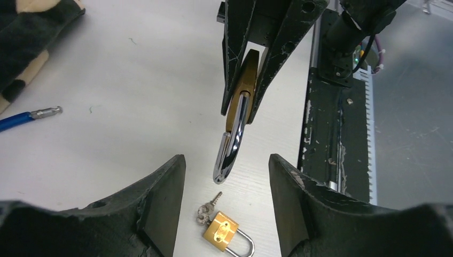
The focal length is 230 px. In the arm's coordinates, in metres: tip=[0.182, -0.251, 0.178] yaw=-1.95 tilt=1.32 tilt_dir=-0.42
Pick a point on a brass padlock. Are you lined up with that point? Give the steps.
Brass padlock: at (222, 229)
Going straight down, the gripper lands at: (227, 158)
Error right in the picture ≈ 0.021 m, after correcting for the viewing angle (in raw pixels, the point is left of the landing spot)
Error up in the picture ≈ -0.038 m
Picture right, in the arm's axes = (cos(yaw), sin(yaw)) = (cos(-1.95), sin(-1.95)) = (-0.370, -0.929)
Picture up, in the arm's axes = (-sin(yaw), cos(yaw)) = (0.929, -0.370)
Move = error right * picture right + error up * picture up = 0.021 * (-0.370, -0.929) + (-0.038) * (0.929, -0.370) = (-0.043, -0.005) m
New position = tip + move = (0.182, -0.251) + (-0.043, -0.005) = (0.139, -0.256) m
Length of the move = sqrt((-0.043)^2 + (-0.005)^2) = 0.043 m
Lined up (within 0.02 m)? 0.043 >= 0.02, so no
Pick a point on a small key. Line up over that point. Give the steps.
Small key: at (207, 208)
Going straight down, the gripper lands at: (227, 158)
Error right in the picture ≈ 0.001 m
Error up in the picture ≈ -0.014 m
Picture right, in the arm's axes = (cos(yaw), sin(yaw)) = (cos(-1.95), sin(-1.95)) = (-0.370, -0.929)
Picture up, in the arm's axes = (-sin(yaw), cos(yaw)) = (0.929, -0.370)
Move = error right * picture right + error up * picture up = 0.001 * (-0.370, -0.929) + (-0.014) * (0.929, -0.370) = (-0.013, 0.004) m
New position = tip + move = (0.182, -0.251) + (-0.013, 0.004) = (0.169, -0.247) m
Length of the move = sqrt((-0.013)^2 + 0.004^2) = 0.014 m
Lined up before moving (within 0.02 m)? 0.014 < 0.02, so yes
